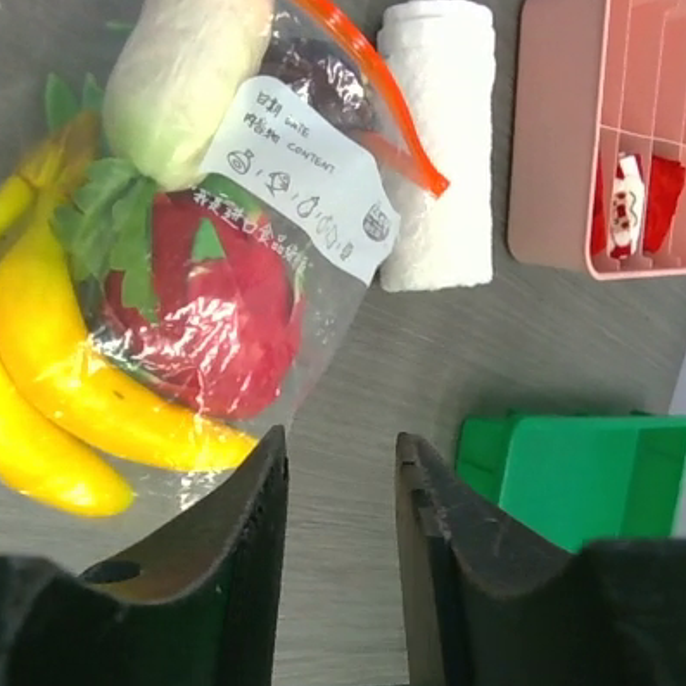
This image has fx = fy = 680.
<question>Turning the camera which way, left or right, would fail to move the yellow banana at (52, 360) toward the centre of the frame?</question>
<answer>right</answer>
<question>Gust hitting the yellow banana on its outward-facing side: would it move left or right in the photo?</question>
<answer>right</answer>
